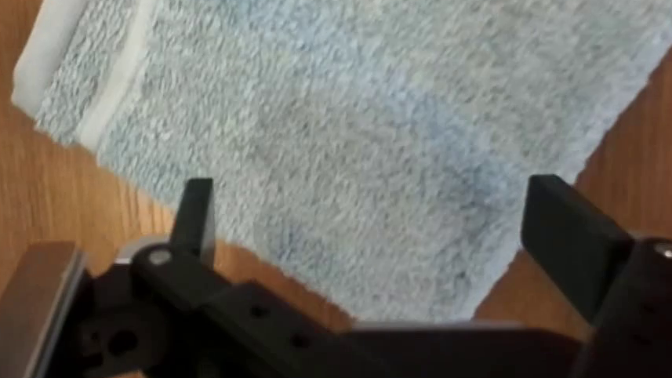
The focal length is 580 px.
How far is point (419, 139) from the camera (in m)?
0.19
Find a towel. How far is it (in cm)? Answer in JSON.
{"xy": [339, 46], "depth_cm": 19.6}
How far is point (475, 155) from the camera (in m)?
0.19
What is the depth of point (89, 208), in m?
0.24
